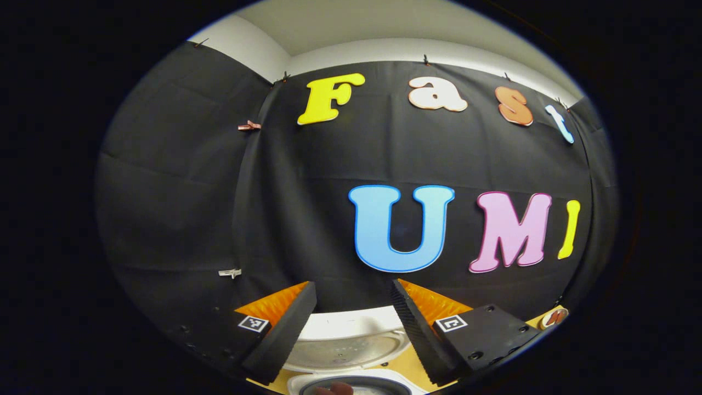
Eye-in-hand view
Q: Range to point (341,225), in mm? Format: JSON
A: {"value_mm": 556}
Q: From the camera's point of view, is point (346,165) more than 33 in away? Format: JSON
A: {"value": false}
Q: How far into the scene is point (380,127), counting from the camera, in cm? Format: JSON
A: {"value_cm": 56.2}
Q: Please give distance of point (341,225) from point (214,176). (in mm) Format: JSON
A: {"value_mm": 555}
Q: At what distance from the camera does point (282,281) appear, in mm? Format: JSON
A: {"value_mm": 589}
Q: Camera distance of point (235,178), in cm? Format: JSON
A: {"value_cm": 63.4}
